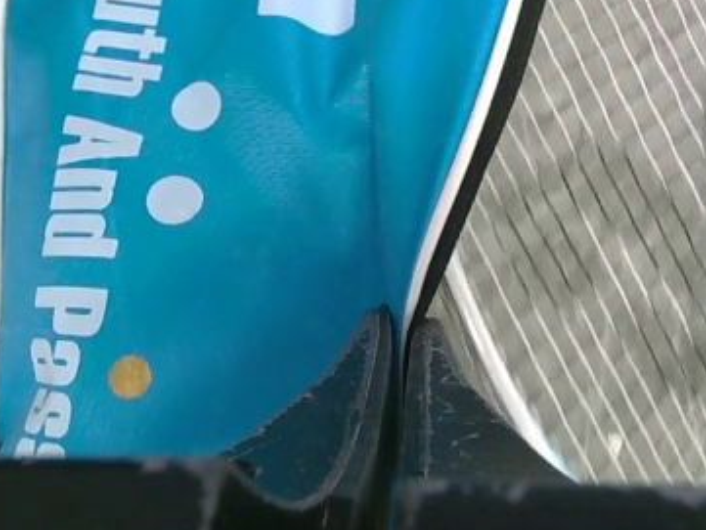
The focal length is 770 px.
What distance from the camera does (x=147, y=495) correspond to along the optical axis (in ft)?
0.115

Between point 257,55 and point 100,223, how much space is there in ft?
0.167

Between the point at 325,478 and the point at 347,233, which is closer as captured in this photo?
the point at 325,478

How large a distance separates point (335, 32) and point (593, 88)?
0.196m

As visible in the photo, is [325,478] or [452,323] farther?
[452,323]

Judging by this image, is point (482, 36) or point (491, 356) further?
point (491, 356)

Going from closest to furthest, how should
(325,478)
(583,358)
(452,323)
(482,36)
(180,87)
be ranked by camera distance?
(325,478)
(482,36)
(180,87)
(452,323)
(583,358)

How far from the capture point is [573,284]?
1.044 ft

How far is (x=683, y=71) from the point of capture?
0.355 meters

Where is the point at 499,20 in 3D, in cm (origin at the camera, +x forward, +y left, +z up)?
(15.6, -3.1, 5.1)

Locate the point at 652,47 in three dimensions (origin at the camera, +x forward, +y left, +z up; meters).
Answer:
(0.349, -0.143, 0.104)

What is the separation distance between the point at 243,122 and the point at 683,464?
0.263 meters

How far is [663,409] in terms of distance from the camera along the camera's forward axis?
1.082 feet

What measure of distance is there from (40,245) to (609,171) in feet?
0.796

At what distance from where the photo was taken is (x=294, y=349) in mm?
165

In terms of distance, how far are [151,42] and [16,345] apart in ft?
0.242

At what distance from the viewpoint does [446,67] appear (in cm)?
15.9

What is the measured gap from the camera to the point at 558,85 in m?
0.326

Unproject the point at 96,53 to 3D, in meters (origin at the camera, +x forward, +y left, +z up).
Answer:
(0.182, 0.059, 0.049)

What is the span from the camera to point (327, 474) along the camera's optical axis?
0.077 meters

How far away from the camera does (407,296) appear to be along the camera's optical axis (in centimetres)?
14.3

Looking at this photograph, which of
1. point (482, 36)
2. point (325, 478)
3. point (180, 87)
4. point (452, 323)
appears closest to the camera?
point (325, 478)

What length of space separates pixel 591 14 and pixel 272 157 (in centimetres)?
22.8
